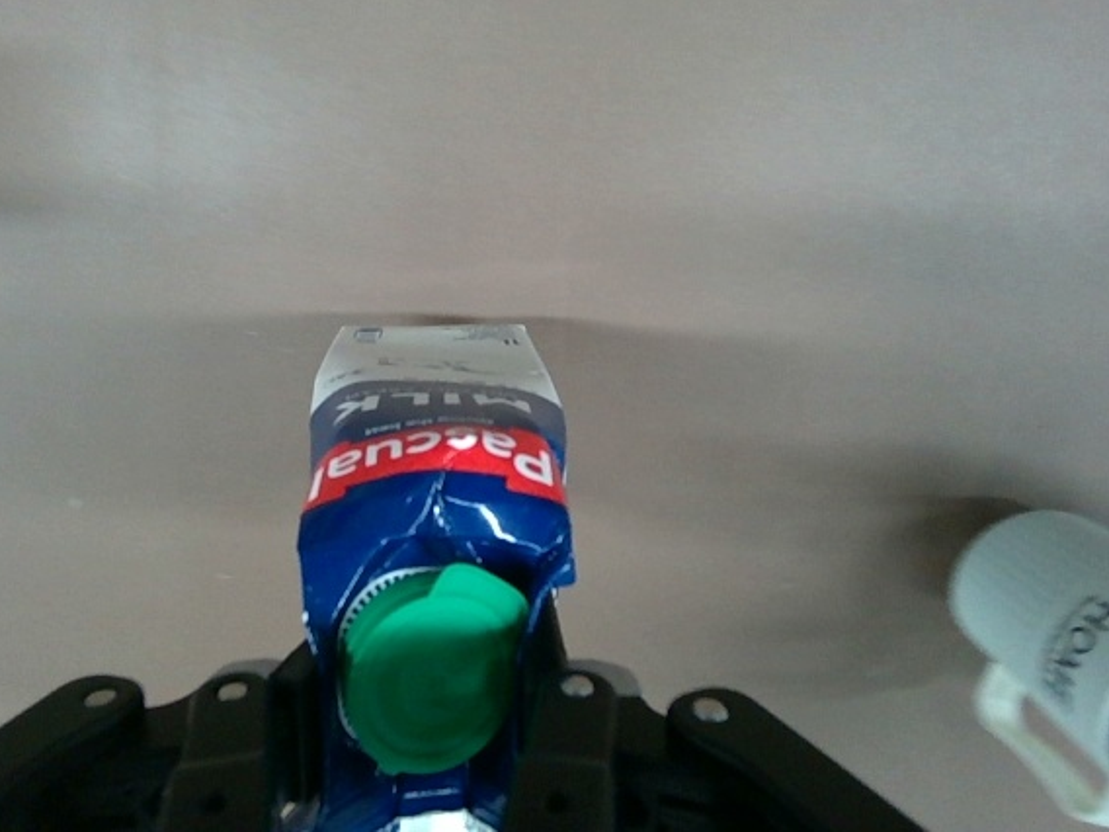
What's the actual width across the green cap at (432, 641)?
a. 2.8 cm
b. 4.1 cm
a.

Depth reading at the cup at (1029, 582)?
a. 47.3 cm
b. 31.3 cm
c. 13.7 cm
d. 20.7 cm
b.

